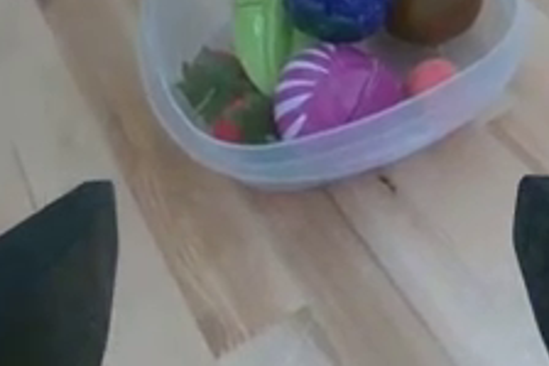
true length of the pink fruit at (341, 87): 2.0 inches
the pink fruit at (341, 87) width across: 1.4 inches
